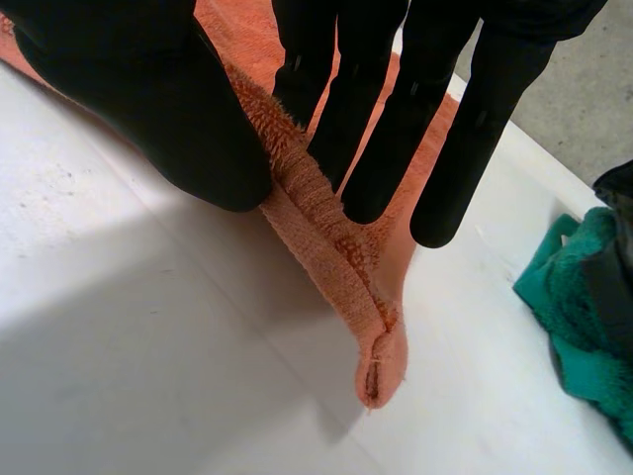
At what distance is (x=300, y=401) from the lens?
122 mm

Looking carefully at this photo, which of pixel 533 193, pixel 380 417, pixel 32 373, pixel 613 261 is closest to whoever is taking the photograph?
pixel 32 373

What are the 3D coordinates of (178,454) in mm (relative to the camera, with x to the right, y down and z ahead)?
(-34, 56, 99)

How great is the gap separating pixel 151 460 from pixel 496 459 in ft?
0.400

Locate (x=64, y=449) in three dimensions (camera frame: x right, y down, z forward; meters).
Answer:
(-0.057, 0.050, 0.089)

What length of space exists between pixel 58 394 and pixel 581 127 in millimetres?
624

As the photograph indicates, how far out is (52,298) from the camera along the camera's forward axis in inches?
4.19

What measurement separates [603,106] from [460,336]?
491 mm

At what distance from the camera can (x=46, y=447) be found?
0.289ft

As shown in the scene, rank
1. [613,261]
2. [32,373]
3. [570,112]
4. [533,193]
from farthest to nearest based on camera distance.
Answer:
[570,112], [533,193], [613,261], [32,373]

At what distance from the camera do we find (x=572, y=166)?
0.538 meters

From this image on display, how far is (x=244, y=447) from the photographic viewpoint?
4.22 inches

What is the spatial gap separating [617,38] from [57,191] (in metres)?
0.607

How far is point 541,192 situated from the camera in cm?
38.0

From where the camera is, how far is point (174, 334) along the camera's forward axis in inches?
4.55

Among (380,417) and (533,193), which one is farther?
(533,193)

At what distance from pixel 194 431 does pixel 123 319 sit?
3.7 cm

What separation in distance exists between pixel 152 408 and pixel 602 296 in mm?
193

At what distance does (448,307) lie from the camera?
0.607ft

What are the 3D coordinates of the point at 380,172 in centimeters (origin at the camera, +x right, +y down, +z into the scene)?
(2.1, -2.0, 12.4)

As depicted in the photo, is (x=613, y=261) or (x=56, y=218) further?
(x=613, y=261)

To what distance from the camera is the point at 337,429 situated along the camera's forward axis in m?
0.122

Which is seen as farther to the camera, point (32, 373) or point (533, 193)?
point (533, 193)
